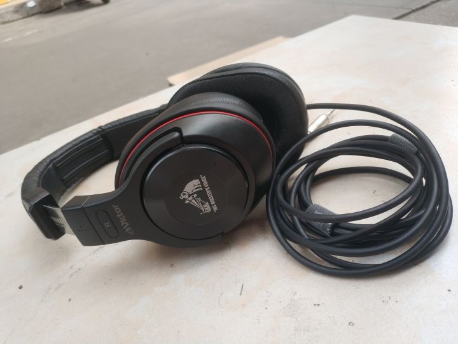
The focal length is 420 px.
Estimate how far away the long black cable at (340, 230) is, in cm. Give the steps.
Edges: (266, 198), (451, 198)
Real span across the view ≈ 12.5 cm
Apparent span = 451 - 266 = 185 px
Distance = focal length · real span / apparent span = 420 · 12.5 / 185 = 28.4 cm
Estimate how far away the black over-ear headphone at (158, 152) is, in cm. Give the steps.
Edges: (41, 232), (305, 101)
Real span across the view ≈ 20.0 cm
Apparent span = √((305 - 41)² + (232 - 101)²) = 295 px
Distance = focal length · real span / apparent span = 420 · 20.0 / 295 = 28.5 cm
